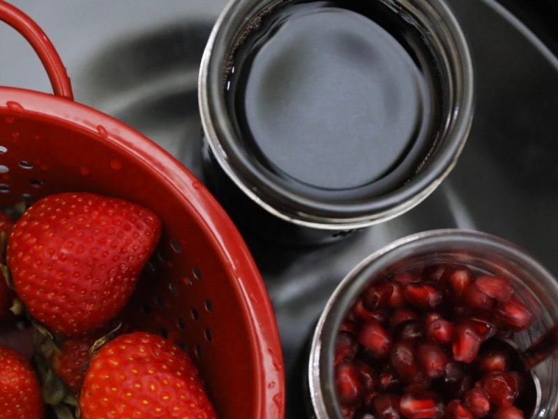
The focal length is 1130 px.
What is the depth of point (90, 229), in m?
0.28
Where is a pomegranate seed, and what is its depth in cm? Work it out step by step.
Pixel: (420, 406)
Edge pixels: (400, 402), (443, 409)
Size in pixels = √((443 − 400)² + (409 − 402)²) = 44 px
True size ≈ 1.1 cm
Distance = focal length × true size ÷ size in pixels = 1130 × 1.1 ÷ 44 = 28.2 cm
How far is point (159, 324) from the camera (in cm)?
31.4
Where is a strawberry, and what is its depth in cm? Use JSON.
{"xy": [148, 410], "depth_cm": 27.3}
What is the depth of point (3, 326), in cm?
32.3
